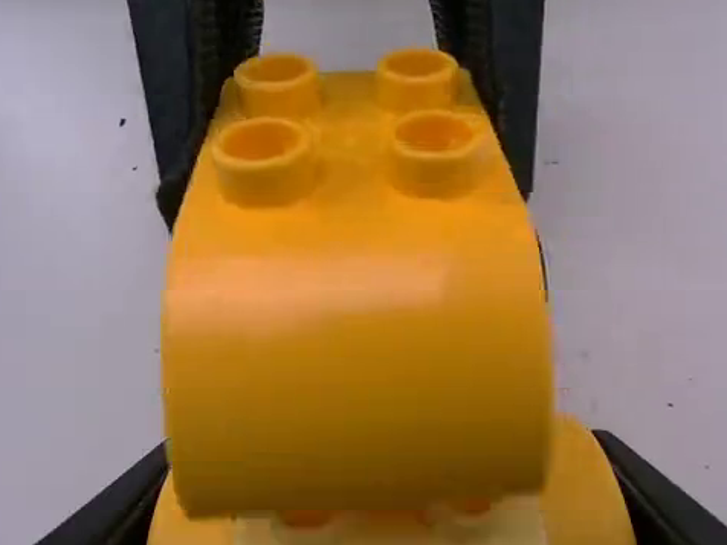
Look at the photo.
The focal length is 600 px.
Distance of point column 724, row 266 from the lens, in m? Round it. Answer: 0.13 m
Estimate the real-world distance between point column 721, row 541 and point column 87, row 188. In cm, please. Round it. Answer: 16 cm
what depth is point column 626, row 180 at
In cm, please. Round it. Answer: 15 cm
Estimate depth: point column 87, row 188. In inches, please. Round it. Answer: 6 in
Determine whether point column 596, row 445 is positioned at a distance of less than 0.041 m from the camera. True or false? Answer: false
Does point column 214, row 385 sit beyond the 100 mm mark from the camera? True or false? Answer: false
